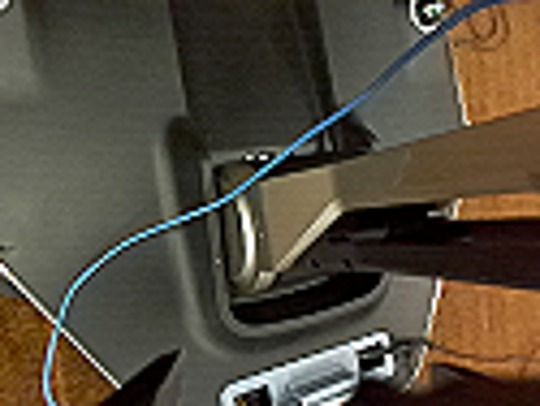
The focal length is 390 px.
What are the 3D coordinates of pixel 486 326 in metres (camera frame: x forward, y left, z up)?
(1.086, -0.572, -0.328)

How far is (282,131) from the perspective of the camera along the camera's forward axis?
478mm

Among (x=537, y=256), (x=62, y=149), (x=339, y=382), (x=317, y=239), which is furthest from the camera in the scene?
(x=339, y=382)

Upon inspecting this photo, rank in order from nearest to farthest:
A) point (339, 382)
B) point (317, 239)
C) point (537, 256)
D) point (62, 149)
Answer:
point (537, 256) < point (317, 239) < point (62, 149) < point (339, 382)

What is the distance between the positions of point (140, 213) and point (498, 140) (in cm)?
29.9

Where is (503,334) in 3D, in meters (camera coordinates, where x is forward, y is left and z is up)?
(1.118, -0.635, -0.361)

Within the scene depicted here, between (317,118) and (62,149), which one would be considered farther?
(317,118)

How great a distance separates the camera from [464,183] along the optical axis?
0.578ft

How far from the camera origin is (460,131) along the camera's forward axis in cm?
17.5

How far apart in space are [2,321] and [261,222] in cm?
50.4

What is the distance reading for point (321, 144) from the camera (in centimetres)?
49.6

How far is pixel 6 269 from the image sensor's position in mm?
316

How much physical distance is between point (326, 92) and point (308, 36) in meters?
0.078

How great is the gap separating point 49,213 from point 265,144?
0.242 metres

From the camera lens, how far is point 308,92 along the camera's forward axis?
0.506 metres

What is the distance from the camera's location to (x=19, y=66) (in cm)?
33.7

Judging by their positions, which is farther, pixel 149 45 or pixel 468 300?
pixel 468 300

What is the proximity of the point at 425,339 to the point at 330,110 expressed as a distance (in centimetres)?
31.4

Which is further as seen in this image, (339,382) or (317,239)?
(339,382)

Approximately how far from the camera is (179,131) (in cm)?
39.0

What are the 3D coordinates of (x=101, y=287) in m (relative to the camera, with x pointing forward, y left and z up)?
(0.347, 0.154, -0.077)

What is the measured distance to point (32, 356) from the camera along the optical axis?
0.590 meters

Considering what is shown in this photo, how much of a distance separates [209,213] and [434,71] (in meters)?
0.417
